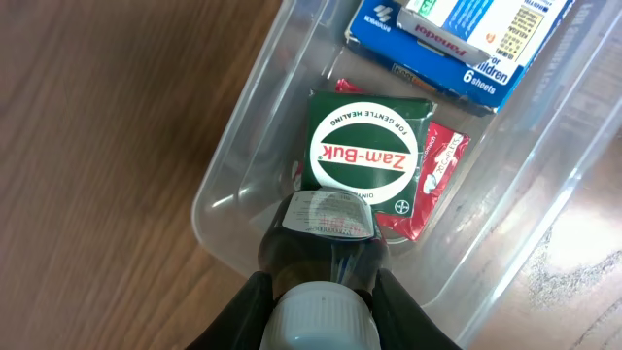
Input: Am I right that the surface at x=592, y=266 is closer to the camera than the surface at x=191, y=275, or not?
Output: Yes
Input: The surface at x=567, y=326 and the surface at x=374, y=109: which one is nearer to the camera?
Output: The surface at x=374, y=109
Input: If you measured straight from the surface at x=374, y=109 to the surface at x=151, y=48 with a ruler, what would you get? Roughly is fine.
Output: About 0.19 m
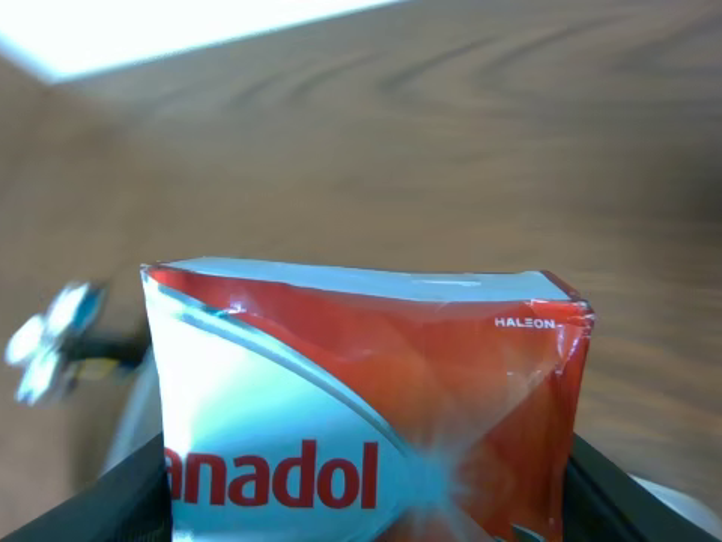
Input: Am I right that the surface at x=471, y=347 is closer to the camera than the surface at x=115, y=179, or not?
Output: Yes
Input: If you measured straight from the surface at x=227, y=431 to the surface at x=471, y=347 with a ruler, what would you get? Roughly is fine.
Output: About 0.04 m
